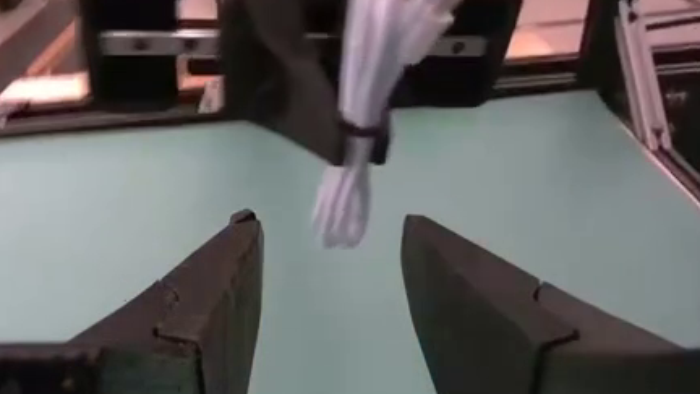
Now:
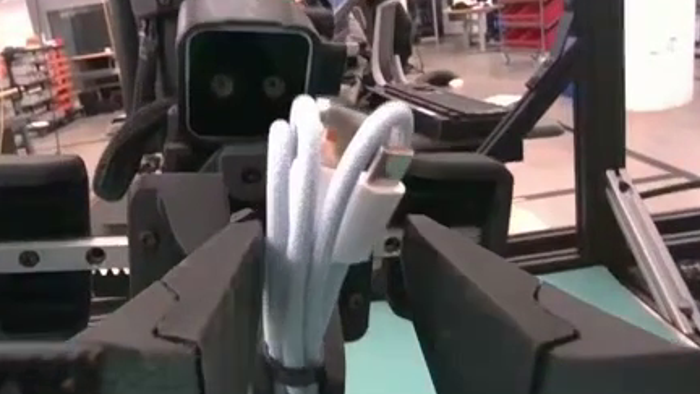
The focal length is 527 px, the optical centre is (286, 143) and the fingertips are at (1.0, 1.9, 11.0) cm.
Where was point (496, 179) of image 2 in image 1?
[509, 1]
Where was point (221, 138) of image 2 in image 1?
out of view
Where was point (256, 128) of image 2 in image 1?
out of view
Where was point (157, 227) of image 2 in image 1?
[244, 27]
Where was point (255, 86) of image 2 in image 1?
out of view
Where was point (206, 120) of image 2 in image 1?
out of view
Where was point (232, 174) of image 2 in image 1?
out of view
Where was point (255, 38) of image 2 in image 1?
out of view
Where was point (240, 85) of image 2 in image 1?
out of view
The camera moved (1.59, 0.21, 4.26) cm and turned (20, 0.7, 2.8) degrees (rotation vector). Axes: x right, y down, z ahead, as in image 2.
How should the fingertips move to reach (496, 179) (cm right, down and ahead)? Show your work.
Match in image 1: (509, 1)
Lens distortion: small
Corrected for the turn = (509, 1) rotated by (-20, -0.7, -2.8) degrees = (491, 178)
Parallax in x = 491 − 496 = -5 px, too small to triangulate
Estimated depth ≈ 17.9 cm
Right of the camera = (x − centre x) × depth / focal length = (496 − 286) × 17.9 / 527 = 7.1 cm
Down from the camera = (y − centre y) × depth / focal length = (179 − 143) × 17.9 / 527 = 1.2 cm
From the fingertips = (right, down, depth) − fingertips = (7.1, 1.2, 17.9) − (1.0, 1.9, 11.0) = (6.1, -0.7, 6.9) cm
Between the fingers? no
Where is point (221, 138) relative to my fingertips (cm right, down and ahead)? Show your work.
Match in image 1: out of view, so can't triangulate
Estimated depth ≈ 19.1 cm
Right of the camera = (x − centre x) × depth / focal length = (221 − 286) × 19.1 / 527 = -2.4 cm
Down from the camera = (y − centre y) × depth / focal length = (138 − 143) × 19.1 / 527 = -0.2 cm
From the fingertips = (right, down, depth) − fingertips = (-2.4, -0.2, 19.1) − (1.0, 1.9, 11.0) = (-3.4, -2.1, 8.1) cm
Between the fingers? no
